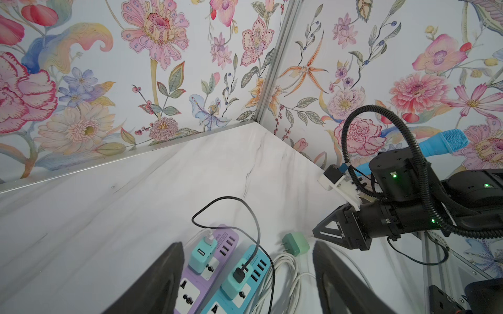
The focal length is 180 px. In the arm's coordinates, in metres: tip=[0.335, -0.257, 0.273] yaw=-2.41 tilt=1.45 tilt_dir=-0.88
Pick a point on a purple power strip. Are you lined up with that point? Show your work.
Purple power strip: at (196, 284)
Where the gripper would land if lowered vertically: below the image
Offset right in the image ≈ -0.019 m
Offset up in the image ≈ 0.068 m
Image right, in the arm's axes = (cos(yaw), sin(yaw)) = (cos(-2.41), sin(-2.41)) = (-0.744, -0.668)
Image up, in the arm's axes = (-sin(yaw), cos(yaw)) = (0.668, -0.744)
Move = offset right × image right + offset up × image up = -0.019 × (-0.744, -0.668) + 0.068 × (0.668, -0.744) = (0.060, -0.038) m
New position = tip + move = (0.335, -0.257) + (0.060, -0.038) = (0.395, -0.295) m
Distance to move = √(0.060² + (-0.038)²) = 0.071 m
Lined up (within 0.02 m)? 0.071 ≥ 0.02, so no
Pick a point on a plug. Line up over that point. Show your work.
Plug: at (203, 252)
Where the gripper would land if lowered vertically: below the image
Offset right in the image ≈ -0.020 m
Offset up in the image ≈ 0.093 m
Image right, in the arm's axes = (cos(yaw), sin(yaw)) = (cos(-2.41), sin(-2.41)) = (-0.744, -0.668)
Image up, in the arm's axes = (-sin(yaw), cos(yaw)) = (0.668, -0.744)
Move = offset right × image right + offset up × image up = -0.020 × (-0.744, -0.668) + 0.093 × (0.668, -0.744) = (0.077, -0.056) m
New position = tip + move = (0.335, -0.257) + (0.077, -0.056) = (0.412, -0.313) m
Distance to move = √(0.077² + (-0.056)²) = 0.095 m
Lined up already (within 0.02 m)? 0.095 ≥ 0.02, so no
